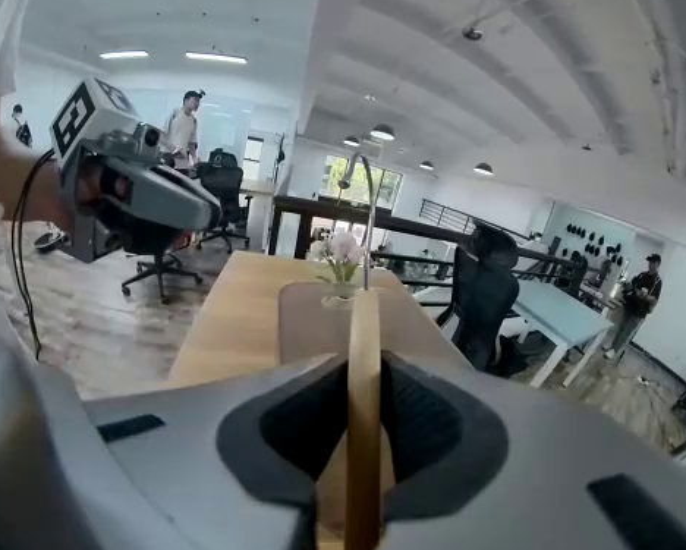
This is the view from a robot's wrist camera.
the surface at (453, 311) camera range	116.5cm
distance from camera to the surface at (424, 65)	285.8cm
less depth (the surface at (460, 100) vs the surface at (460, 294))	the surface at (460, 294)
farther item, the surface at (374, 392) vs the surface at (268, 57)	the surface at (268, 57)
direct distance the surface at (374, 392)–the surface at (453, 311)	124.4cm
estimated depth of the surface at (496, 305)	84.4cm
